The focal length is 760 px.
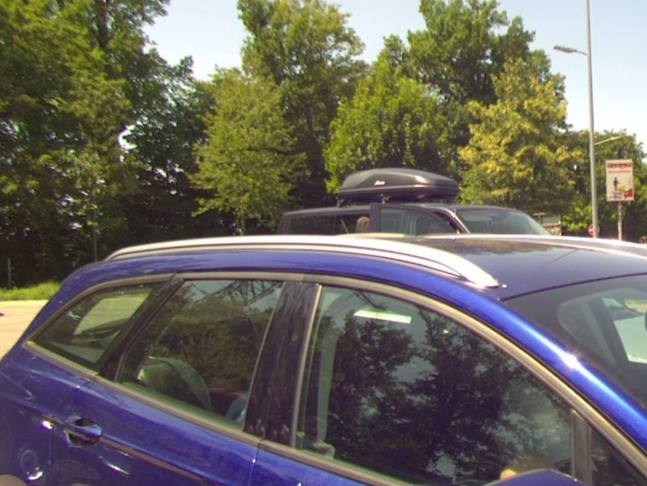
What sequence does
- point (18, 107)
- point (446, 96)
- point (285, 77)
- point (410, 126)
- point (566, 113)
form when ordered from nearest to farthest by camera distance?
point (566, 113) → point (18, 107) → point (410, 126) → point (285, 77) → point (446, 96)

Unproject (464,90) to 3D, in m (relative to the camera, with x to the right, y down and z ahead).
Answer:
(13.16, -13.69, 69.65)

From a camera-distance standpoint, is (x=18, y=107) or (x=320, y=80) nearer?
(x=18, y=107)

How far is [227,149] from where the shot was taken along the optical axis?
33.4 m

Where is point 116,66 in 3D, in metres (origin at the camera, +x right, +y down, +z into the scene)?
(-10.19, -8.79, 41.79)

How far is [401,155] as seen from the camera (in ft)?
114

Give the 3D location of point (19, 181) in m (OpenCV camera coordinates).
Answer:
(-10.48, -2.13, 29.87)

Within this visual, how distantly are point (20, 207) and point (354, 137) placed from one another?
13.6m

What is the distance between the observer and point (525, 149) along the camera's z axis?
22737 mm

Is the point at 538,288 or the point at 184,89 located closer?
the point at 538,288

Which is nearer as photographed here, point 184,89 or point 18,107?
point 18,107

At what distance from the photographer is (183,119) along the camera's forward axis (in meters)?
42.5

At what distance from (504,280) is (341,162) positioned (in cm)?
3275

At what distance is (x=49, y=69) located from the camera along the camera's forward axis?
31688 millimetres

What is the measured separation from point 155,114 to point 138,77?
2.58 metres

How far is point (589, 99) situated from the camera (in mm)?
25740

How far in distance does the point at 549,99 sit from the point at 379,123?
41.0 ft

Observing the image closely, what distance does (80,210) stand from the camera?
101ft

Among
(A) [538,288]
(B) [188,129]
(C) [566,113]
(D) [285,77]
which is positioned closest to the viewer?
(A) [538,288]

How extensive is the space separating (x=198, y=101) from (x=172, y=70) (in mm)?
3295

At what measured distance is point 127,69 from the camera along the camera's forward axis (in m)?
39.0

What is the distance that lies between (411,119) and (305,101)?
12.1 m

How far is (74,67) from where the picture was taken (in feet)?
112
